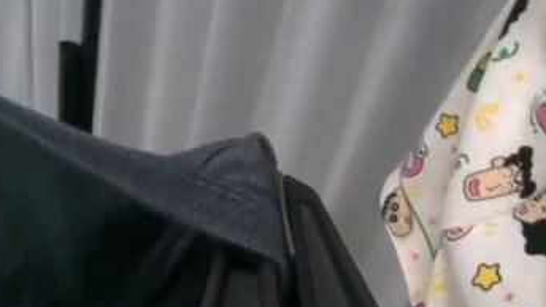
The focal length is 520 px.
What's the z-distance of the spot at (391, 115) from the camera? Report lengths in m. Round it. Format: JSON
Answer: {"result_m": 1.08}
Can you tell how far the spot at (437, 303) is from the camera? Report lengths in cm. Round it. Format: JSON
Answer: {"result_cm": 47}
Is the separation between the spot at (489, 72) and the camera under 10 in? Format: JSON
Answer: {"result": false}
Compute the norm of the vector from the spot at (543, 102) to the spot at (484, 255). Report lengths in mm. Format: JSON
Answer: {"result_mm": 126}
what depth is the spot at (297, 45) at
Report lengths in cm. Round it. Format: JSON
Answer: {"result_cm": 116}
